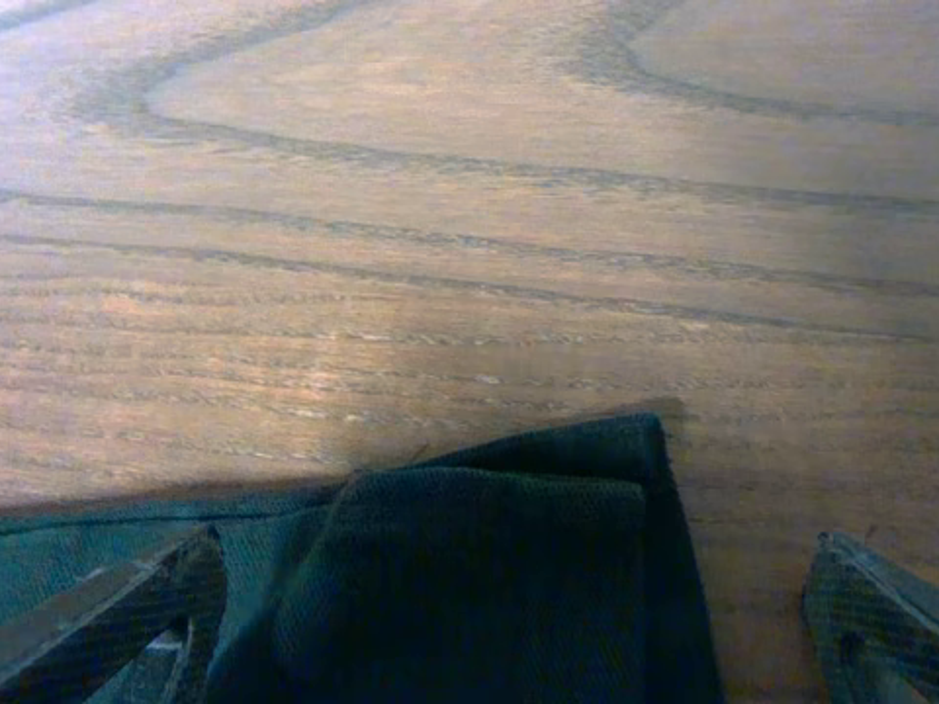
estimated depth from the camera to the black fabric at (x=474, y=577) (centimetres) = 10.4
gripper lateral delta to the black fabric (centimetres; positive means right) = -0.6
